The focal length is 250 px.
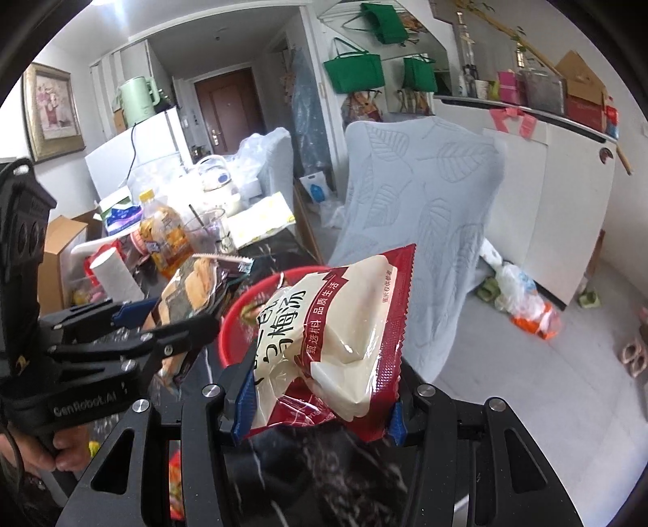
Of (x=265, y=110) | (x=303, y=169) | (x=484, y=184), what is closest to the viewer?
(x=484, y=184)

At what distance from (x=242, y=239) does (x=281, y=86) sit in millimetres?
3072

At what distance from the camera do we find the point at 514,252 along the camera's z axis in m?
1.145

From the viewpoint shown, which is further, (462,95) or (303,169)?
(303,169)

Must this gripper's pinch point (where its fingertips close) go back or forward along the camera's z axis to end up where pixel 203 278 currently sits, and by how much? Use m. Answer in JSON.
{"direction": "forward", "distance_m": 0.029}

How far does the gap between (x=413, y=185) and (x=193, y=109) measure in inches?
145.37

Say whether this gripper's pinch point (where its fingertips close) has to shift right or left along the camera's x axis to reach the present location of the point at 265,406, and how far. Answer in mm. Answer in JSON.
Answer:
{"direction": "left", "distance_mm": 22}

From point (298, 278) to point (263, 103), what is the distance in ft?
12.811

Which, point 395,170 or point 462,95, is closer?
point 395,170

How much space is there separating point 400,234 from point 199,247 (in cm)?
41.2

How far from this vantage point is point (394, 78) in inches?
65.35

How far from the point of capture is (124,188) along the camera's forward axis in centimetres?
66.4

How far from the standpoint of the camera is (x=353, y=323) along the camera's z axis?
87mm

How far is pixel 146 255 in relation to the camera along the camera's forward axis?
602 millimetres

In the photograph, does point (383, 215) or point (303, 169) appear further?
point (303, 169)

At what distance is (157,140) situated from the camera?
0.820 meters

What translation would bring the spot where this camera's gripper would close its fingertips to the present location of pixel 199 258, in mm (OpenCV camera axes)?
(-91, -50, 42)

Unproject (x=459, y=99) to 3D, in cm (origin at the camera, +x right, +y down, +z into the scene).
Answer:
(83.1, -104.3, 101.8)

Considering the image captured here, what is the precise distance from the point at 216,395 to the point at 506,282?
4.605 feet

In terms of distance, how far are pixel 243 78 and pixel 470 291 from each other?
4.020 meters

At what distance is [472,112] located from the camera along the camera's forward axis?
982mm

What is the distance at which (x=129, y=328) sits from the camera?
142 mm

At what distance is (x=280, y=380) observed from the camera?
89 millimetres

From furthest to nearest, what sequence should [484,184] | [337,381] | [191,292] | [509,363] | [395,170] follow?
[509,363] > [395,170] > [484,184] > [191,292] > [337,381]

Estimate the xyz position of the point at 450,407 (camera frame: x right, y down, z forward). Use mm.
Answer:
(43, 42, 65)

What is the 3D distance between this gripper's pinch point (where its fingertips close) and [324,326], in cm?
4.7

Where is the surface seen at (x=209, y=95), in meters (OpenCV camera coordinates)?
(-1.632, -2.726, 2.744)
